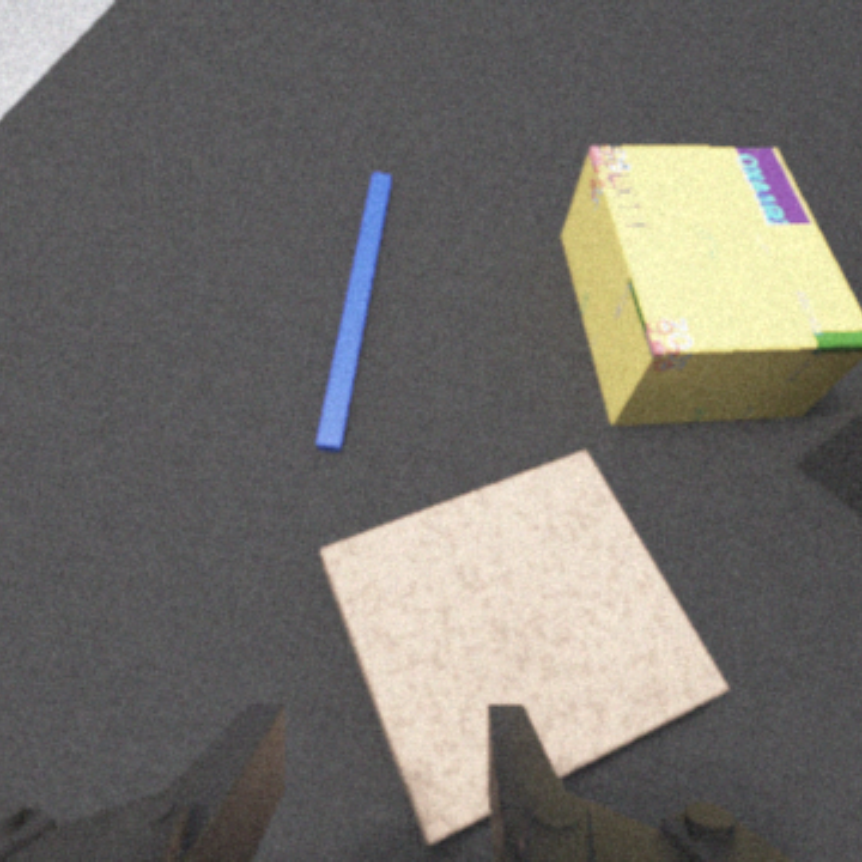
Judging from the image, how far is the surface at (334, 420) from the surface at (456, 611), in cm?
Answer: 8.5 centimeters.
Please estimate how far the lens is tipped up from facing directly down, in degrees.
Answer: 30 degrees.
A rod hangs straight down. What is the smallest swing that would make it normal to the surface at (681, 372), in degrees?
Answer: 90 degrees.
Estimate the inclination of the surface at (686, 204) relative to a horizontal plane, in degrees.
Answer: 0 degrees.
